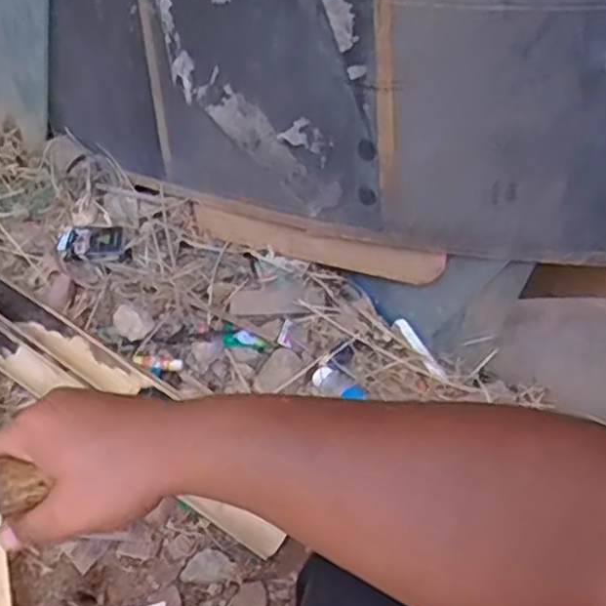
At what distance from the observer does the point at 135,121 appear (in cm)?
125.8

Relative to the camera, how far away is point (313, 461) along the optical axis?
1.166ft

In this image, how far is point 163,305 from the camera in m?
1.12

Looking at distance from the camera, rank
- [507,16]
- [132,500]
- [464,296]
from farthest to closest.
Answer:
[464,296], [507,16], [132,500]

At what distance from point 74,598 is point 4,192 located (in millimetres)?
773

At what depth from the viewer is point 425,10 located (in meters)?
0.86

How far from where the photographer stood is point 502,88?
0.88 m

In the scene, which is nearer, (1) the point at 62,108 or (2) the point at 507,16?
(2) the point at 507,16

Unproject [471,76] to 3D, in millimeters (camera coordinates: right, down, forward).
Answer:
(188, -252, 888)

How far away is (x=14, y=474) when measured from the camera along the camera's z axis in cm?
37.8

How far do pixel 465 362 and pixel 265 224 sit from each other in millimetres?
367

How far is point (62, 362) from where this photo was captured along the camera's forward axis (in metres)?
1.04

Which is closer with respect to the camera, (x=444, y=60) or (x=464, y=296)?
(x=444, y=60)

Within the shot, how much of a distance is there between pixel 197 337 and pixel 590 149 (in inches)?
22.57

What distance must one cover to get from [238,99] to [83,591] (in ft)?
2.29

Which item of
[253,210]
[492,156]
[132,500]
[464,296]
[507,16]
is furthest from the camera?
[253,210]

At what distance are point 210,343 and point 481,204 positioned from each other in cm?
42.4

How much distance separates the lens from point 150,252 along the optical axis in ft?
3.95

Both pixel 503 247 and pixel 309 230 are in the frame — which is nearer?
pixel 503 247

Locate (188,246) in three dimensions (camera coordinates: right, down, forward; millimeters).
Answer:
(-191, -91, 1218)

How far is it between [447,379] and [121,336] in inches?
19.17

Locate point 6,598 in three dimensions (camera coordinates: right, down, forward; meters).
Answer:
(-0.336, 0.333, 0.766)

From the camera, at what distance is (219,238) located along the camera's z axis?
3.988 feet
